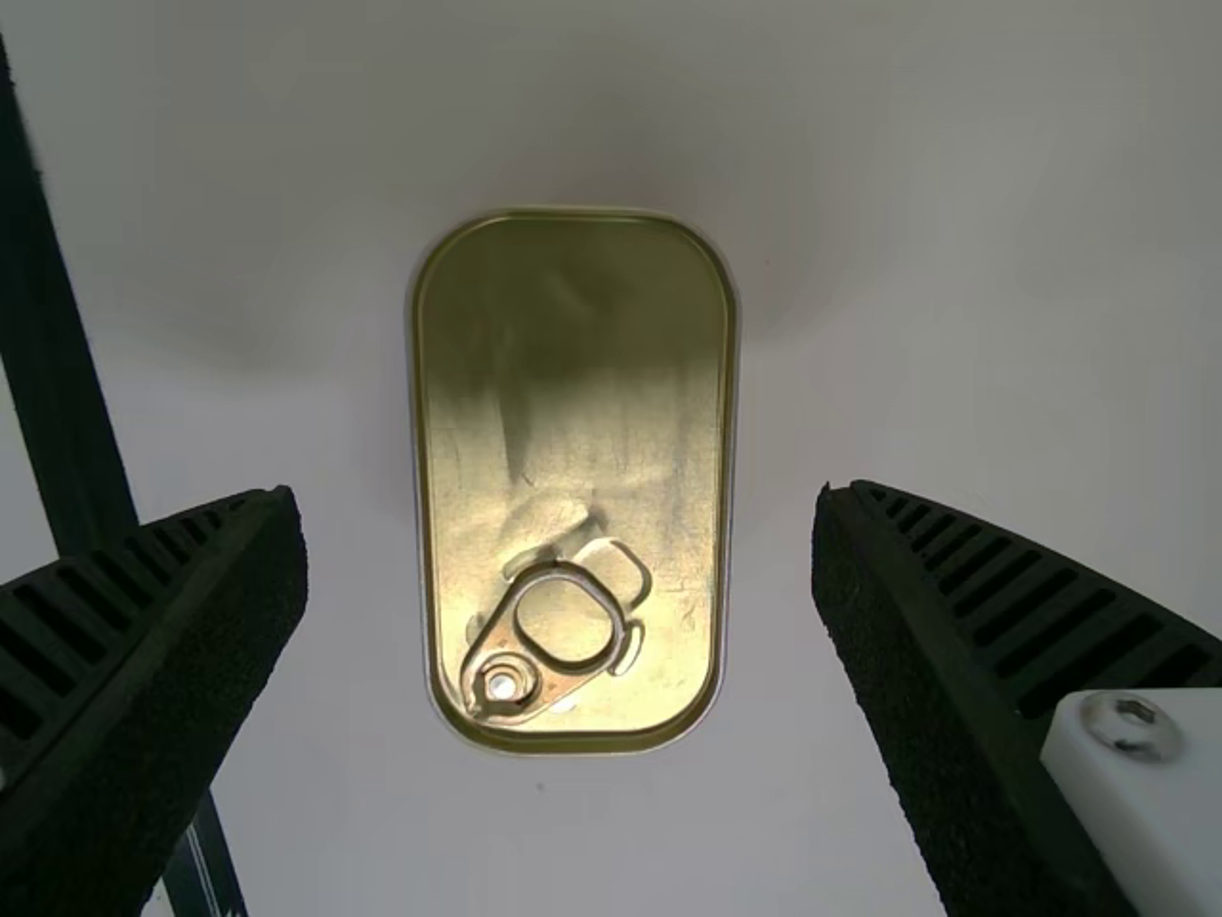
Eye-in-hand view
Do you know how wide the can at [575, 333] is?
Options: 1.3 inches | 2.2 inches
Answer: 2.2 inches
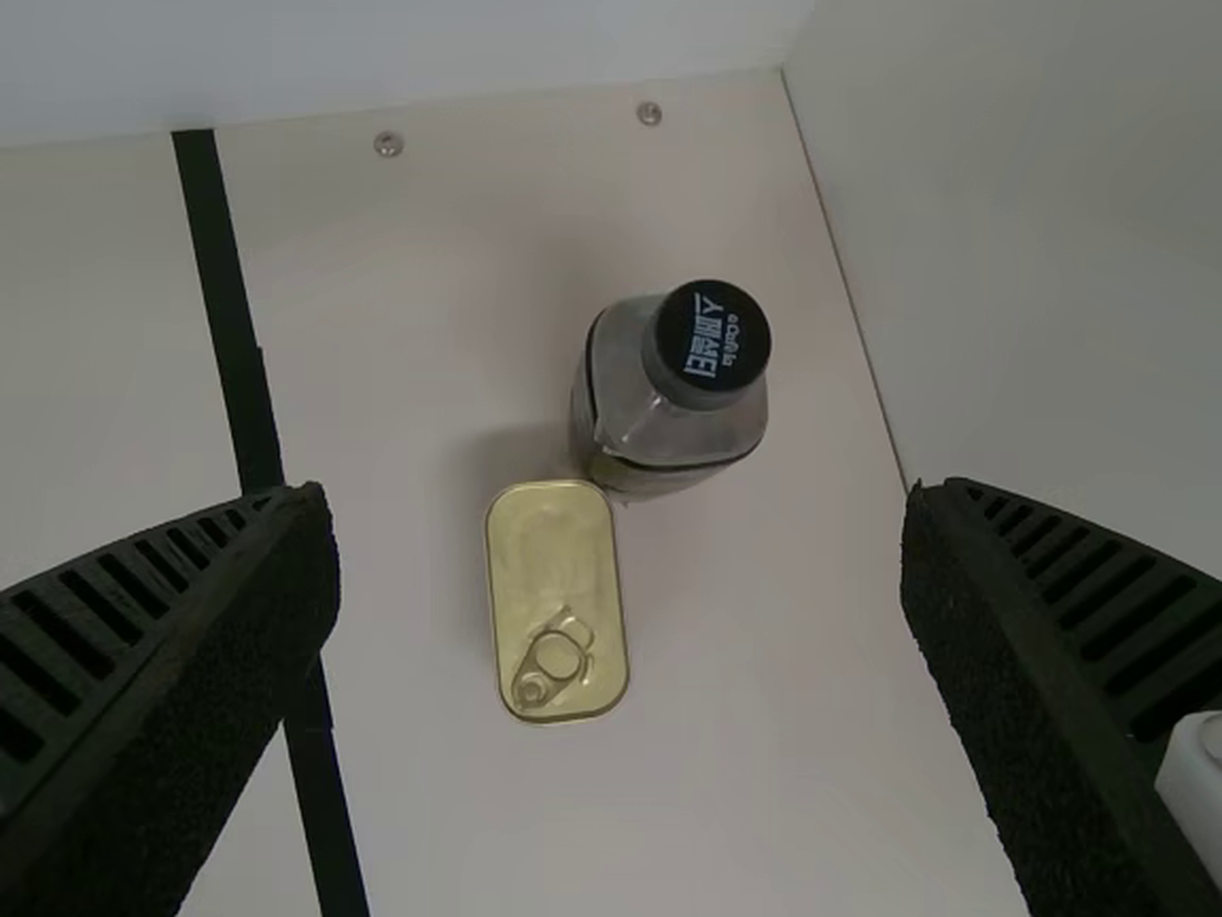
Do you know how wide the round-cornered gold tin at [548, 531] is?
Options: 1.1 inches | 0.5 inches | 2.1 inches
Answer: 2.1 inches
